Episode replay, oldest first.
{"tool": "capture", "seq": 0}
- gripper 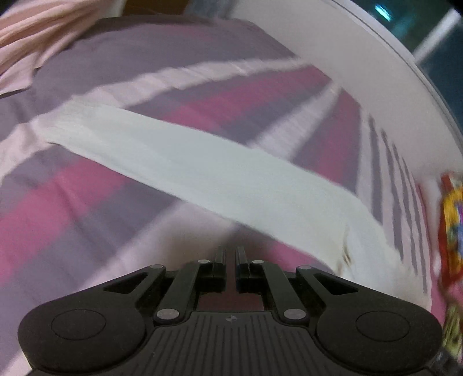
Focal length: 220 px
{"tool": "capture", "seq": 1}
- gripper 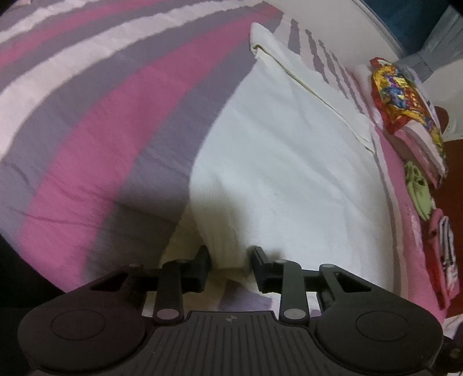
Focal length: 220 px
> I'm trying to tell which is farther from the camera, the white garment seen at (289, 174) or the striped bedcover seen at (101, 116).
The white garment.
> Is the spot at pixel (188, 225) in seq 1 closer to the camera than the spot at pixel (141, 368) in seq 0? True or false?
False.
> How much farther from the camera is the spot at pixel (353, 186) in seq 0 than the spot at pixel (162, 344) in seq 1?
34.1 centimetres.
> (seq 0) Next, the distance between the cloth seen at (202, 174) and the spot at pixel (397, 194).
63.6 centimetres.
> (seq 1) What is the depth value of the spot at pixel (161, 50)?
20.4 centimetres.
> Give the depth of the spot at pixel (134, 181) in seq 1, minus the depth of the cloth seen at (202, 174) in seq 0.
-9.8 centimetres.
